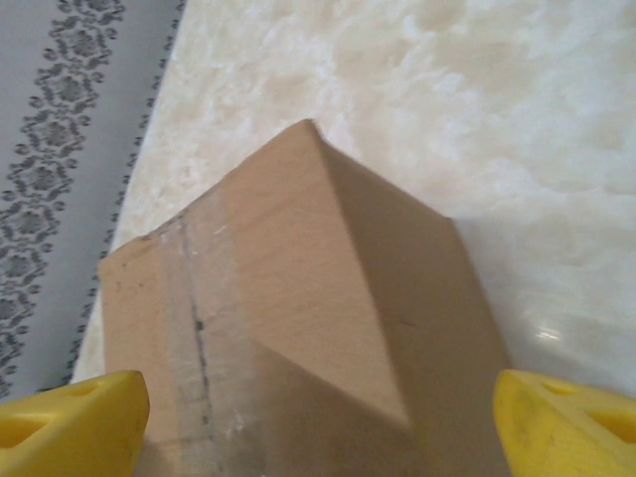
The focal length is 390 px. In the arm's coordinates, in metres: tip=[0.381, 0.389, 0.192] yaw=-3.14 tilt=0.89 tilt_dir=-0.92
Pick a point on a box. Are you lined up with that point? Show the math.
Box: pixel (303, 322)
Going straight down, the gripper lands at: (353, 383)
Offset right in the picture ≈ -0.017 m
Offset up in the picture ≈ 0.016 m
Picture right, in the arm's axes = (cos(yaw), sin(yaw)) = (cos(-3.14), sin(-3.14)) = (-1.000, -0.002)
Picture up, in the arm's axes = (-sin(yaw), cos(yaw)) = (0.002, -1.000)
Move = offset right · picture right + offset up · picture up = -0.017 · (-1.000, -0.002) + 0.016 · (0.002, -1.000) = (0.017, -0.016) m
New position = tip + move = (0.381, 0.389) + (0.017, -0.016) = (0.398, 0.373) m
Distance to move = √(0.017² + (-0.016)²) = 0.023 m
Lined up (within 0.02 m)? 0.023 ≥ 0.02, so no
